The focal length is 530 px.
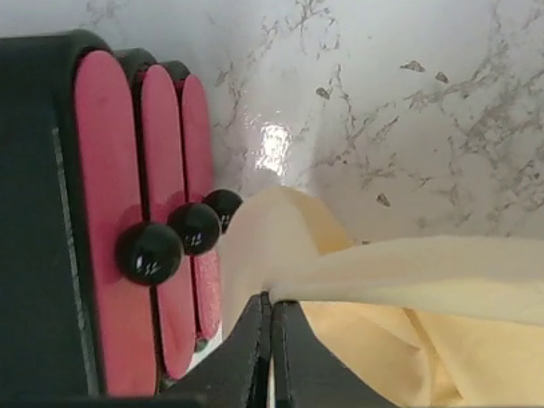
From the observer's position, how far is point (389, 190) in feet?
1.207

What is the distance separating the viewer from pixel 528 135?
0.348 m

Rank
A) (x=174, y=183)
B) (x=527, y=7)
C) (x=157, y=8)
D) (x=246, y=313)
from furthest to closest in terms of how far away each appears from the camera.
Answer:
(x=157, y=8), (x=527, y=7), (x=174, y=183), (x=246, y=313)

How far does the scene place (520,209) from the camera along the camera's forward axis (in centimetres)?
35.5

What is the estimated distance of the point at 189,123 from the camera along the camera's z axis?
33.1 cm

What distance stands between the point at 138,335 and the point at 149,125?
0.106m

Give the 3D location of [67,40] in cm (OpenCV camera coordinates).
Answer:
(-8.2, -6.5, 21.6)

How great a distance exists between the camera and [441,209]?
36.4 centimetres

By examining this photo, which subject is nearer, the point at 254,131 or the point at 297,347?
the point at 297,347

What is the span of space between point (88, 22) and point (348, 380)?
0.369 meters

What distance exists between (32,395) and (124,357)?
0.042 m

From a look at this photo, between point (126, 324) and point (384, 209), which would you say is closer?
point (126, 324)

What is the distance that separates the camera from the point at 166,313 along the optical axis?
0.288 metres

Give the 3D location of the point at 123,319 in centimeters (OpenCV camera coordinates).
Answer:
(-6.8, 5.3, 23.9)

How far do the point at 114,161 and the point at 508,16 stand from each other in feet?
0.871

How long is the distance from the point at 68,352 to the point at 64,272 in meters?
0.036

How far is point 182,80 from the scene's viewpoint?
33.4 cm

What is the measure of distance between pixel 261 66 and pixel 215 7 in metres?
0.050

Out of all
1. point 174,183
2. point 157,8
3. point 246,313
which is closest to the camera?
point 246,313

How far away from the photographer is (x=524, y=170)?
13.84 inches

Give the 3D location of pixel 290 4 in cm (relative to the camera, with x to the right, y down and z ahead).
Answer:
(1.3, -13.3, 36.1)

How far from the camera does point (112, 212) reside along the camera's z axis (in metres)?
0.234

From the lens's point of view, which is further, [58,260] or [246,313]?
[58,260]
